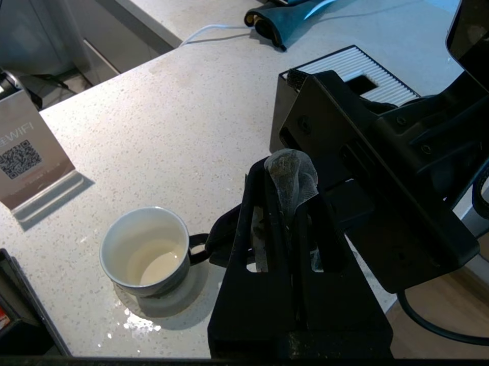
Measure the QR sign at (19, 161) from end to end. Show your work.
Real size: about 3.6 cm
Opposite edges: (10, 148), (25, 171)
Apparent size = sqrt((25 - 10)^2 + (171 - 148)^2) = 27 px
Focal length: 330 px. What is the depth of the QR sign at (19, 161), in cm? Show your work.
Distance from the camera = focal length * real size / apparent size = 330 * 3.6 / 27 = 44.0 cm
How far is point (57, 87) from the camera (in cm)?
141.7
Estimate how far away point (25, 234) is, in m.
0.438
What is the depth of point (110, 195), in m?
0.481
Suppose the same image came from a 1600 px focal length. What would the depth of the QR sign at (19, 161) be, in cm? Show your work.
Distance from the camera = focal length * real size / apparent size = 1600 * 3.6 / 27 = 213.3 cm
